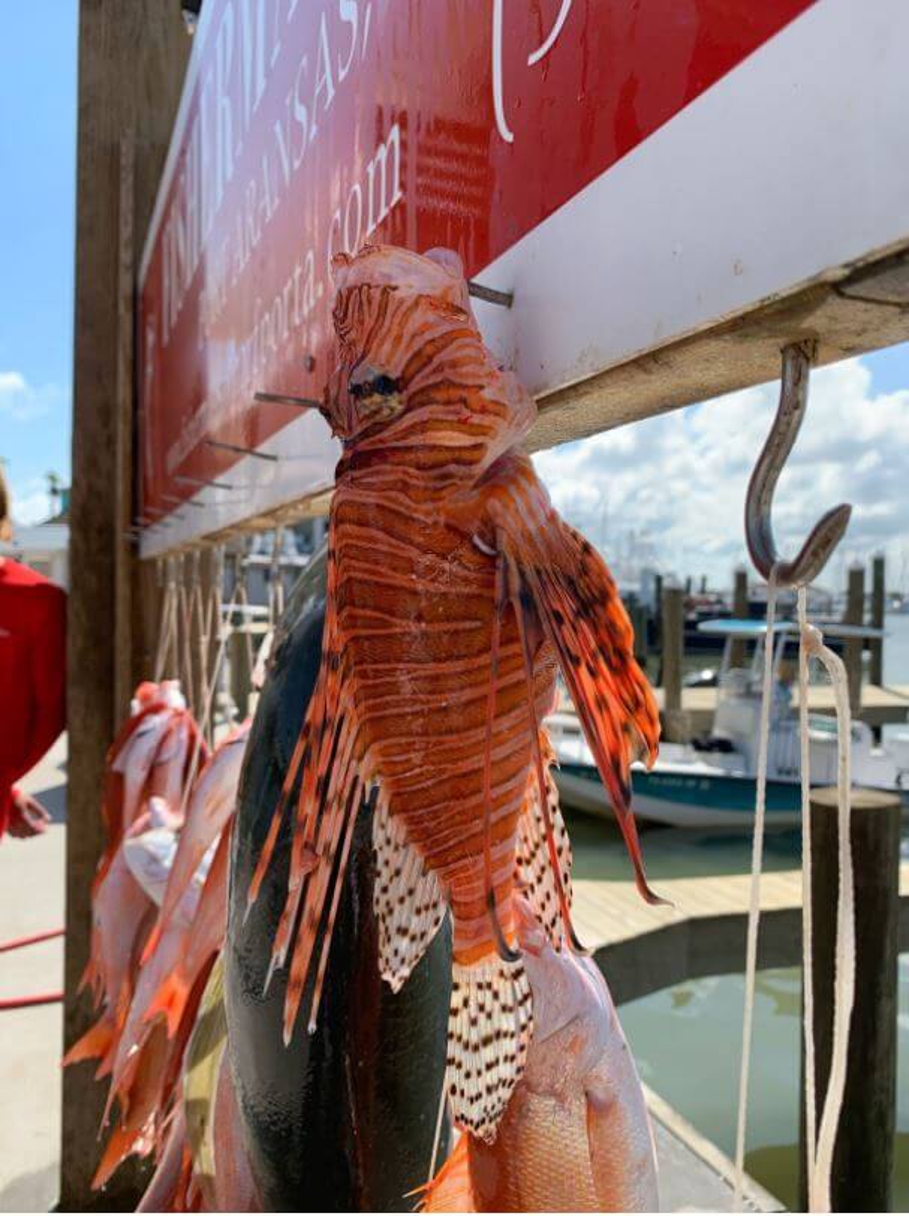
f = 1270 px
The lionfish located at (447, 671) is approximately 13.9 cm in width.
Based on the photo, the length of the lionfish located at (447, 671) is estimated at 39.1 cm.
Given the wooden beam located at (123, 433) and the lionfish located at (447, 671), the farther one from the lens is the wooden beam.
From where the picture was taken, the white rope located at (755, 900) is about 51.3 cm away.
